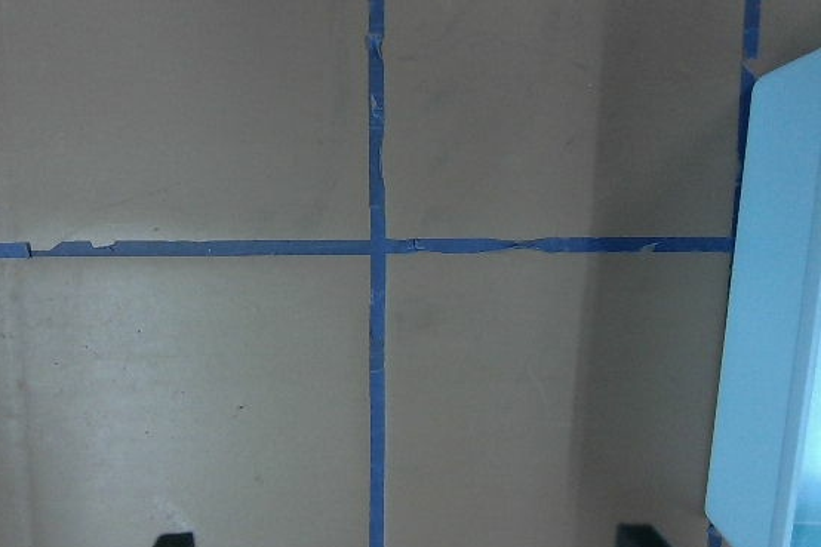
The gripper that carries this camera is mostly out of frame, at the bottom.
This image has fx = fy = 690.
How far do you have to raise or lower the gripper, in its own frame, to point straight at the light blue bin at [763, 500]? Down by 8.5 cm.
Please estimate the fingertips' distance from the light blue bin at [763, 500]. About 33.3 cm.
